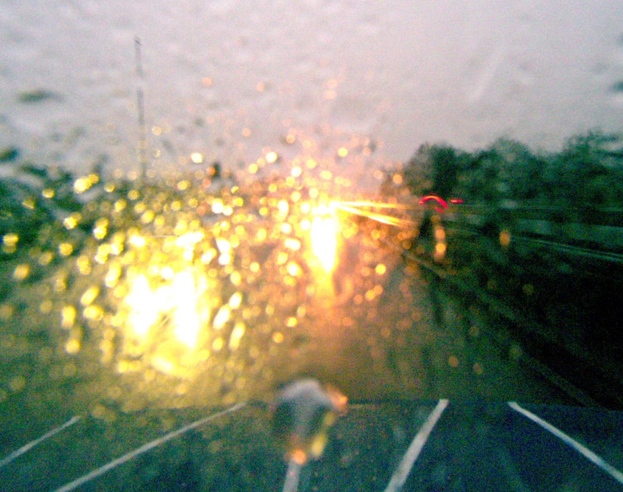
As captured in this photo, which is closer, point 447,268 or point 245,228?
point 447,268

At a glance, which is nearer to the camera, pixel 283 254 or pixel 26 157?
pixel 283 254

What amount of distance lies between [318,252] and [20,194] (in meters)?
44.5

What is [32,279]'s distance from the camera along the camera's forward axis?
9.70 metres

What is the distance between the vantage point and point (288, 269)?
32.0ft

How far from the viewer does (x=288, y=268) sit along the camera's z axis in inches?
386

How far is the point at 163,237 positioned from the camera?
34.3 ft

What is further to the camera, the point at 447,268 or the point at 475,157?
the point at 475,157

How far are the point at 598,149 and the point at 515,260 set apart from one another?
8008 cm

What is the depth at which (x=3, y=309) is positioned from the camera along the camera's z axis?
6767 millimetres

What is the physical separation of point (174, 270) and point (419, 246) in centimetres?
723

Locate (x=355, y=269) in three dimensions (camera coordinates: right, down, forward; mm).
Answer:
(1061, 524, 9502)

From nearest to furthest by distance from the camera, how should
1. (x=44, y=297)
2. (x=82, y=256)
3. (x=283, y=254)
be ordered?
(x=44, y=297)
(x=283, y=254)
(x=82, y=256)

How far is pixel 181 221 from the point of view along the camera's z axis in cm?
1306

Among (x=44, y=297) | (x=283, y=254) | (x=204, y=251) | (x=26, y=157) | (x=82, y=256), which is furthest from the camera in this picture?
(x=26, y=157)

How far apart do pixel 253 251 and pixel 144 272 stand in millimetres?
4058

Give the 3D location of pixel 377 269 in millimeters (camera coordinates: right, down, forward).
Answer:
(1548, 519, 9269)

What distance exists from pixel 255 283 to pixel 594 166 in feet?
233

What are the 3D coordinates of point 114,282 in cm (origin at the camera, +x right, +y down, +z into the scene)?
(-435, 77, 884)

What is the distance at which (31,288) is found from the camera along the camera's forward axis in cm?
854

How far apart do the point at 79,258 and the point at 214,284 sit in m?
7.47

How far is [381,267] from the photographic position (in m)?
9.46

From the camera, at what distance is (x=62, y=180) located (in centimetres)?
4666
